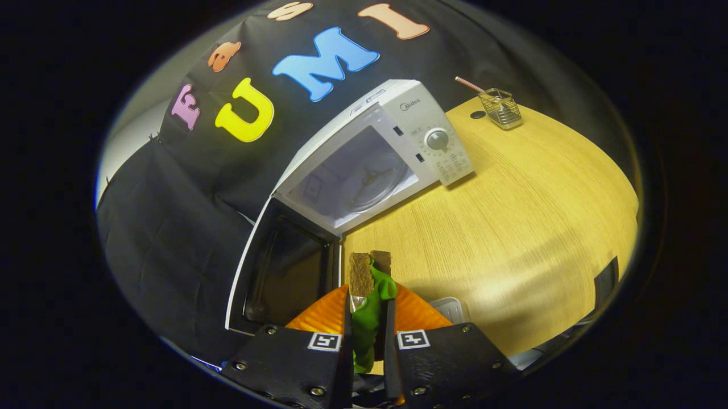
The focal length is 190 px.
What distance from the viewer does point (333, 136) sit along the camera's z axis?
0.28 m

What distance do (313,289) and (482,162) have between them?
1.556 ft

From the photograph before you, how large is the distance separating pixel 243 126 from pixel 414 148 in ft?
2.61

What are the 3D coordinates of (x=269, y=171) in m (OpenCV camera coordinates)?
(-0.494, -0.228, 0.810)

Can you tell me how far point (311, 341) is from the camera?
5.8 cm

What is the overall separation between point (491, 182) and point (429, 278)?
24.8 cm

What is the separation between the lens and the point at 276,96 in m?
0.55

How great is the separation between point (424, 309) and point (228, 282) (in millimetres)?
1039

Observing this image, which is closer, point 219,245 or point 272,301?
point 272,301

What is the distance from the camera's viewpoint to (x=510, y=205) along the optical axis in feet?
0.85

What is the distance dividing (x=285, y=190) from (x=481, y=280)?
40.4cm

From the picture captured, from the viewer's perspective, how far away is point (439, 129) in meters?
0.26

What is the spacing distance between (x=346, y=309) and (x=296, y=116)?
0.80m

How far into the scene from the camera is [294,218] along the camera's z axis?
384mm

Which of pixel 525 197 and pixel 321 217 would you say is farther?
pixel 321 217

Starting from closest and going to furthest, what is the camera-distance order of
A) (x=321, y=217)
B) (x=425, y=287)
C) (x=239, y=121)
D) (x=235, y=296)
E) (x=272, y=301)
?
(x=235, y=296), (x=272, y=301), (x=425, y=287), (x=321, y=217), (x=239, y=121)

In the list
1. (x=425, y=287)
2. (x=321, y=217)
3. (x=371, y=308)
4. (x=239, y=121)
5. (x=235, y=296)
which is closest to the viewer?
(x=371, y=308)

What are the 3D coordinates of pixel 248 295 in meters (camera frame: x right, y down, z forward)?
(-0.173, 0.136, 0.199)

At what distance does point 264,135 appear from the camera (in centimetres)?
67.4

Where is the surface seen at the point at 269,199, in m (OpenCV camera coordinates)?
(-0.201, -0.029, 0.339)

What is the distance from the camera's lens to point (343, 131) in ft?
0.91

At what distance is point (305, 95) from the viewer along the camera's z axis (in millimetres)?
564
